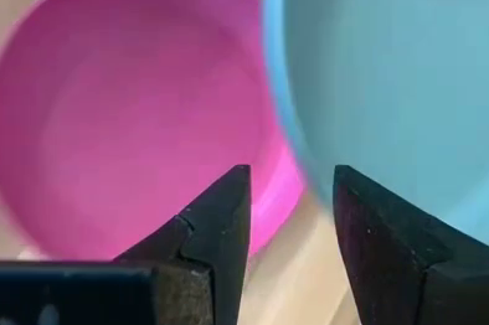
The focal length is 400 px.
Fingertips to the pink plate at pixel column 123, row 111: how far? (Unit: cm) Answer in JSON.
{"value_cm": 16.8}
